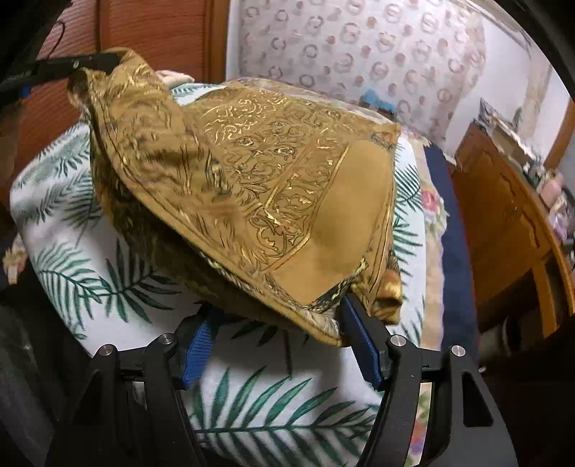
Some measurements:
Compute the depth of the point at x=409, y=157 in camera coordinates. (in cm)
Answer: 28cm
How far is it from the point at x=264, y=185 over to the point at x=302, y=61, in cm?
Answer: 215cm
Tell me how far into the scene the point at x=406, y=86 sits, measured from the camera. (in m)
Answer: 1.36m
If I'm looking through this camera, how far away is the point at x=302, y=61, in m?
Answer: 1.58m
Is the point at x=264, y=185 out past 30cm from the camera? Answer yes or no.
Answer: no
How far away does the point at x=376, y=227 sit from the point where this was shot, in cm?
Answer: 13cm
